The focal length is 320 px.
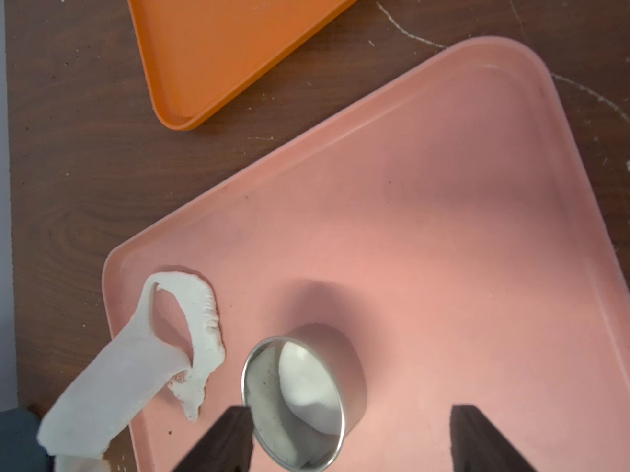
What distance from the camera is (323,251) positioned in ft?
0.683

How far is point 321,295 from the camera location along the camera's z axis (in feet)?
0.683

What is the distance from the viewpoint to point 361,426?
19.5cm

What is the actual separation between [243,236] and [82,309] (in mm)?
232

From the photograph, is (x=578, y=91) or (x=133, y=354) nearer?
(x=578, y=91)

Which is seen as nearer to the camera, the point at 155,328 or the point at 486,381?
the point at 486,381

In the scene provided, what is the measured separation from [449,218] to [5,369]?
0.635 m

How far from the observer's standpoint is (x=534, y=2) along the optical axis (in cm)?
15.4

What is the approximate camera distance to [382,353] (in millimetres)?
189

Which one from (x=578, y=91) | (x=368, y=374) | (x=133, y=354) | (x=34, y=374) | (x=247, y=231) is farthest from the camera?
(x=34, y=374)

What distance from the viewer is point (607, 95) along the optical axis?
140 mm

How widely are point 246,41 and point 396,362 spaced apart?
229 mm

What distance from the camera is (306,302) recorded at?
0.214 metres

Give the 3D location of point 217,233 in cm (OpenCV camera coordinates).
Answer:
(-7.5, -0.2, 25.4)

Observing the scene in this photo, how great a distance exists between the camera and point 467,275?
167 millimetres

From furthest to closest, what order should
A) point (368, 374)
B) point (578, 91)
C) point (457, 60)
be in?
1. point (368, 374)
2. point (457, 60)
3. point (578, 91)

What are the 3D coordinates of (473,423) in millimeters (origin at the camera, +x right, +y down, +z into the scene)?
(41, 45, 81)

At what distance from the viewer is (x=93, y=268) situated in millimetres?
339

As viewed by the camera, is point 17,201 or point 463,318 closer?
point 463,318

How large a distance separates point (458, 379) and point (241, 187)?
18.2 centimetres

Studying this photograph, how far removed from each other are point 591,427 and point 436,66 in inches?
7.12

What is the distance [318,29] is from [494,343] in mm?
199

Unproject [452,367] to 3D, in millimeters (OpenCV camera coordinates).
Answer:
(74, 67, 171)
